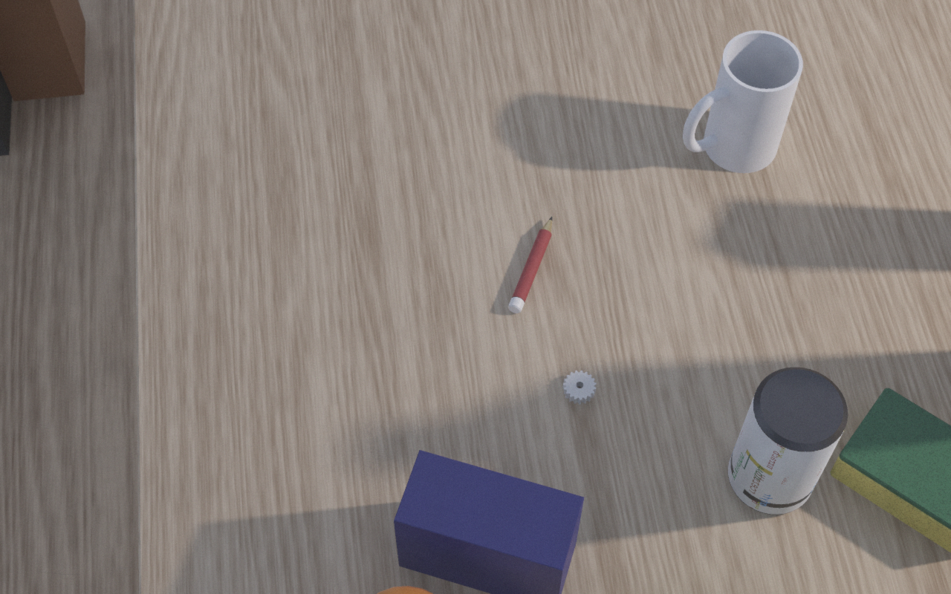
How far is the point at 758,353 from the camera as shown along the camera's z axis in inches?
45.47

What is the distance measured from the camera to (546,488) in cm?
99.6

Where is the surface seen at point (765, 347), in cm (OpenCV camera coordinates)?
(23.6, 4.1, 115.8)

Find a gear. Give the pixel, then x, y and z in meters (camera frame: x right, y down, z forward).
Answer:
[576, 392], at (0.080, 0.076, 1.127)

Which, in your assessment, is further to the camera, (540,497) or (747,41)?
(747,41)

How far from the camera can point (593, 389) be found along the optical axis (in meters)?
1.13

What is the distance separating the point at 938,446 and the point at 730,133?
0.32m

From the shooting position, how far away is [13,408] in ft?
6.27

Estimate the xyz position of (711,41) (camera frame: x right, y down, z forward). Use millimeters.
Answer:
(220, -238, 1325)

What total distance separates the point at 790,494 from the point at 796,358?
0.479 ft

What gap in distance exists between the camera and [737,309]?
1.18 meters

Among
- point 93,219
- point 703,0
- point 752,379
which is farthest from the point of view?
point 93,219

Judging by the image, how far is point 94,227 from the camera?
2062 millimetres

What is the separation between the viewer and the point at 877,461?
1.06 m

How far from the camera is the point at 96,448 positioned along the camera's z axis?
6.171 feet

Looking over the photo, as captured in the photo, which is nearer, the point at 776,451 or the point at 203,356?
the point at 776,451

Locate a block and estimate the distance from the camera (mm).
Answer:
[485, 528], 980 mm

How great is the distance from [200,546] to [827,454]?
465mm

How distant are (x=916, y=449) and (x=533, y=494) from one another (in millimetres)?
302
